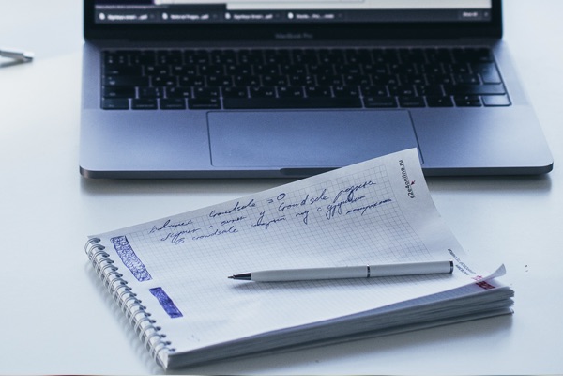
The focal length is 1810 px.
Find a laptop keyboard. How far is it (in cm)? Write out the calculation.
Location: (298, 80)
Edges: (104, 80), (500, 80)
Size in pixels = 500 - 104 = 396 px
True size ≈ 26.9 cm
Distance from the camera = focal length * true size / size in pixels = 1810 * 26.9 / 396 = 123.0 cm
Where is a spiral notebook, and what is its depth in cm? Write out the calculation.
Location: (294, 236)
Edges: (106, 287), (503, 265)
Size in pixels = sqrt((503 - 106)^2 + (287 - 265)^2) = 398 px
True size ≈ 22.7 cm
Distance from the camera = focal length * true size / size in pixels = 1810 * 22.7 / 398 = 103.2 cm
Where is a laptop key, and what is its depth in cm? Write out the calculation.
Location: (291, 102)
Edges: (223, 102), (361, 102)
Size in pixels = 361 - 223 = 138 px
True size ≈ 9.1 cm
Distance from the camera = focal length * true size / size in pixels = 1810 * 9.1 / 138 = 119.4 cm
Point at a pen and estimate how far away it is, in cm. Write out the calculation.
Location: (346, 272)
Edges: (231, 278), (452, 266)
Size in pixels = sqrt((452 - 231)^2 + (278 - 266)^2) = 221 px
True size ≈ 12.5 cm
Distance from the camera = focal length * true size / size in pixels = 1810 * 12.5 / 221 = 102.4 cm
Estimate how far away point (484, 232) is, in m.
1.080
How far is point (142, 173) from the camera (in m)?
1.129
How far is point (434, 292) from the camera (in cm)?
100.2
